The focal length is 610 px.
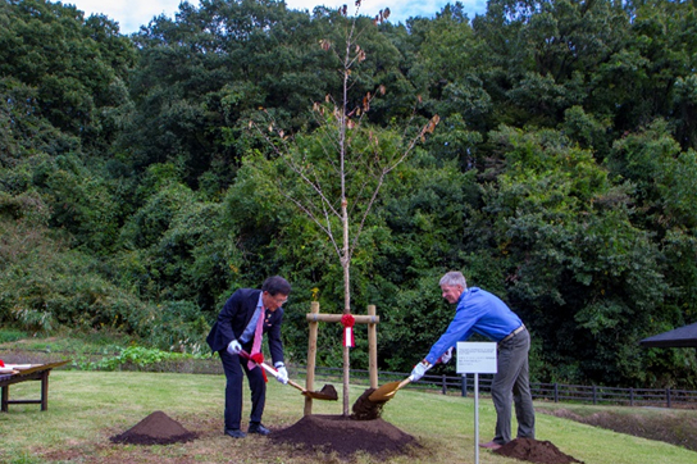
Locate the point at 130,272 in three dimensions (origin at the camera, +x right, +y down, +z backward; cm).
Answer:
(-960, 177, -2689)

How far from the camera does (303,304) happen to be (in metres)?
23.4

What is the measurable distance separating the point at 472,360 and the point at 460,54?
91.1 ft

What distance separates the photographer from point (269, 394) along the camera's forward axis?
11.1m

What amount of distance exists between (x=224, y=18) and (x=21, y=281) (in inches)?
765

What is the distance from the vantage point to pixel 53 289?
21.6m

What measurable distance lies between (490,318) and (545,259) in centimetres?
1561

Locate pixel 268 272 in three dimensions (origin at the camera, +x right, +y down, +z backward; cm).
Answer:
(-327, 165, -2504)

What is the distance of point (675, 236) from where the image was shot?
21.8 meters

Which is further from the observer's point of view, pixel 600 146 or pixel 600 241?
pixel 600 146

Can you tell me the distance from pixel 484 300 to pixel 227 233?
2017cm

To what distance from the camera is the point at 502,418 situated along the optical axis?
6.49m

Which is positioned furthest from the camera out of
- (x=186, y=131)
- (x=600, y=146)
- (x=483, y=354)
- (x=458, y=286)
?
(x=186, y=131)

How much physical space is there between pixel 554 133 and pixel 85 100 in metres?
29.2

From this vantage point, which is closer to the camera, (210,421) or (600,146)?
(210,421)

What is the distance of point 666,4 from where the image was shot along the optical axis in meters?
30.3

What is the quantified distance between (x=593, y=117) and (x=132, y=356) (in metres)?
21.4

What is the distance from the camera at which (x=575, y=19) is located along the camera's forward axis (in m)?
27.3

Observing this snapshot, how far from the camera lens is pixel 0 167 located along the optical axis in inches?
1251

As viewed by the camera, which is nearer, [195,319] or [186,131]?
[195,319]

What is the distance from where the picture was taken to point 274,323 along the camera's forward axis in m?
6.57

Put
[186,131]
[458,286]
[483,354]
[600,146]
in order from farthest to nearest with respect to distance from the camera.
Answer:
[186,131] → [600,146] → [458,286] → [483,354]

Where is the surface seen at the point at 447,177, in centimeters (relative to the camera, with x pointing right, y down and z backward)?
(418, -229, -2590)
